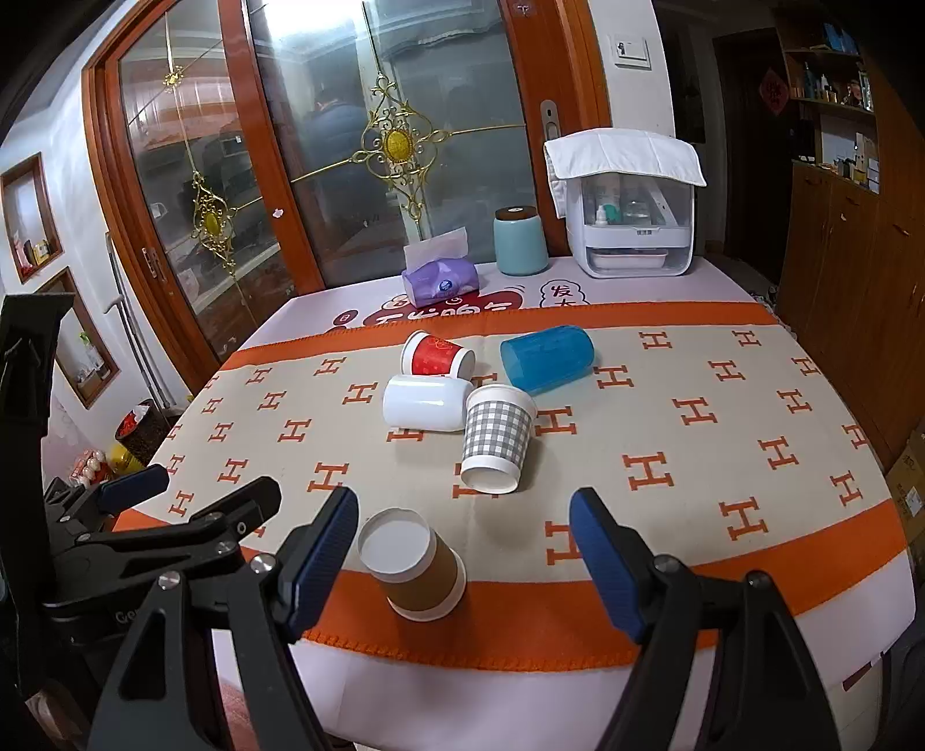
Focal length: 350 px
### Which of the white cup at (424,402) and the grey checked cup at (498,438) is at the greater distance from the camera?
the white cup

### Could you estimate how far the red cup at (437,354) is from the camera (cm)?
43.4 cm

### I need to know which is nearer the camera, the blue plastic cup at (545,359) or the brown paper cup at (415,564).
the brown paper cup

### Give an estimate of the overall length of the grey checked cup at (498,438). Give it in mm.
105 mm

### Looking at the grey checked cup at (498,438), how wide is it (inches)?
2.4 in

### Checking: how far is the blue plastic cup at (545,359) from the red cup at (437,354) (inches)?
5.2 in

